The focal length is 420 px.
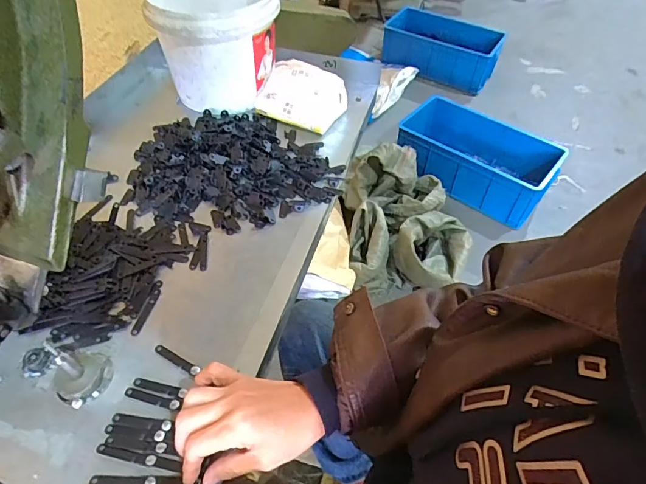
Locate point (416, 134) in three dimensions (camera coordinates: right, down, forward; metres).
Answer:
(0.368, -0.426, 1.666)

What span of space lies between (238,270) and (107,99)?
38.0 centimetres

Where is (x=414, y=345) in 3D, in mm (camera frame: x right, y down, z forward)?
(75, 85, 348)

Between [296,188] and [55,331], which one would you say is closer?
[55,331]

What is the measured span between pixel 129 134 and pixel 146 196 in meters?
0.15

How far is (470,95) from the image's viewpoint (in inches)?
93.25

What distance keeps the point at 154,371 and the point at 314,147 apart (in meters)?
0.37

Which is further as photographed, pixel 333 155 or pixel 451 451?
pixel 333 155

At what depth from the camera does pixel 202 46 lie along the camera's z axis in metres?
0.58

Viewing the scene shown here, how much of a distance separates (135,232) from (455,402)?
403mm

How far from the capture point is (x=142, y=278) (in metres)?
0.46

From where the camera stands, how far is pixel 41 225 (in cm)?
27.2

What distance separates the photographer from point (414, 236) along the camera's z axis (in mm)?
1300

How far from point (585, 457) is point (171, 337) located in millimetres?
361

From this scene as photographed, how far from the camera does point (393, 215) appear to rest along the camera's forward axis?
153.3cm

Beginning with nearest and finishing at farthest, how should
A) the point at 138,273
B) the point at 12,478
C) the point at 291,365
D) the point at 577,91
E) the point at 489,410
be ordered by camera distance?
the point at 489,410, the point at 12,478, the point at 138,273, the point at 291,365, the point at 577,91

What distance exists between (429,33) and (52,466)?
2.42 metres

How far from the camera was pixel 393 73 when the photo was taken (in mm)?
2082

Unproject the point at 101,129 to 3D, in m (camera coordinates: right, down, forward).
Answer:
(-0.337, -0.171, 0.642)

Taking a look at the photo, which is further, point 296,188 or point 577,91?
point 577,91

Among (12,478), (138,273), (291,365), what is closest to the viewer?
(12,478)

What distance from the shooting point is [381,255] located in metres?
1.37

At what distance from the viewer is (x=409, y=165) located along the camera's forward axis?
149.8cm
